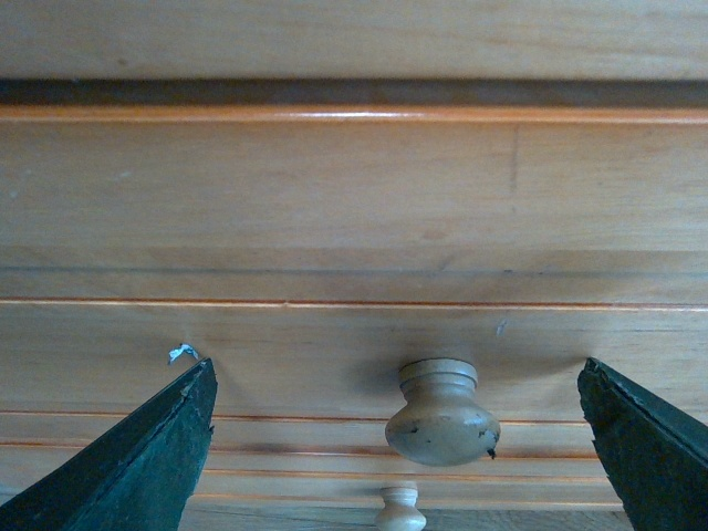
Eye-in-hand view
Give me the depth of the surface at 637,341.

93mm

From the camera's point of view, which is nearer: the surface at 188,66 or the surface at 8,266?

the surface at 188,66

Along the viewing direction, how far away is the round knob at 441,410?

91mm

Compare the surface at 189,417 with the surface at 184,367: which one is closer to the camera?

the surface at 189,417

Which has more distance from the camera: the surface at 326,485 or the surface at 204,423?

the surface at 326,485

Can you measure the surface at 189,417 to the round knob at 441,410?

50mm

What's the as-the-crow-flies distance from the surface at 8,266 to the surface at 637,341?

120mm

